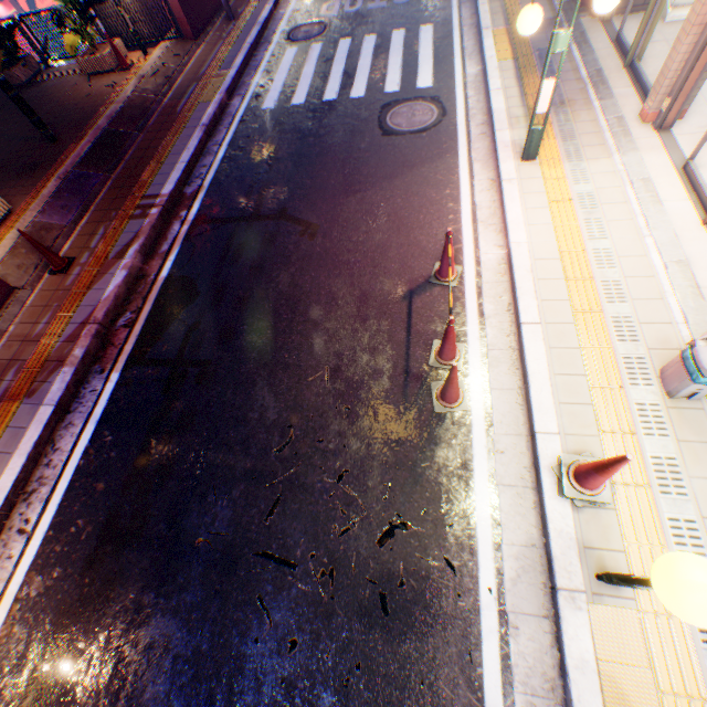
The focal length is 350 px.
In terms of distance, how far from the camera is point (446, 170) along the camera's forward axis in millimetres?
6344

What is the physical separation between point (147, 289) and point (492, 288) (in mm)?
5622

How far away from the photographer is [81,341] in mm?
5484

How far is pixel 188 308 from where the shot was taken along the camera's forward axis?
5742 millimetres

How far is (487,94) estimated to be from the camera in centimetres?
715

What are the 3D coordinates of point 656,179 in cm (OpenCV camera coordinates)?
(441, -253, 514)

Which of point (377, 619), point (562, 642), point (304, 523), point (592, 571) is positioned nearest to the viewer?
point (562, 642)

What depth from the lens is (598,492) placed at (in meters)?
3.21

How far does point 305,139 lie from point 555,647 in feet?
29.3

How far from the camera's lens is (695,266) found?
435cm

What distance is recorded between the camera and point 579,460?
3367mm

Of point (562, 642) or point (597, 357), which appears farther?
point (597, 357)

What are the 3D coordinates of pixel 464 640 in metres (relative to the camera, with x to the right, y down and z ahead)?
(0.99, 2.56, 3.16)

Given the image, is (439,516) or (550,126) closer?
(439,516)

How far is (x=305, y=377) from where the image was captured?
4.75 m

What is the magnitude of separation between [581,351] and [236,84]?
10652 millimetres

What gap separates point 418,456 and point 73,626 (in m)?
4.09

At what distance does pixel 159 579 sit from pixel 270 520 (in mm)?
1314

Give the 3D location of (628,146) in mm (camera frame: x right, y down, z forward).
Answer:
(4289, -3236, 5523)

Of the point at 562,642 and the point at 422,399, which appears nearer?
the point at 562,642

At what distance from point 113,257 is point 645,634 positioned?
855 cm

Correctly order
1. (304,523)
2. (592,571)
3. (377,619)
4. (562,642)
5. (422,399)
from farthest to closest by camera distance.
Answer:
(422,399)
(304,523)
(377,619)
(592,571)
(562,642)

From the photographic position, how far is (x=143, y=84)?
31.3 feet
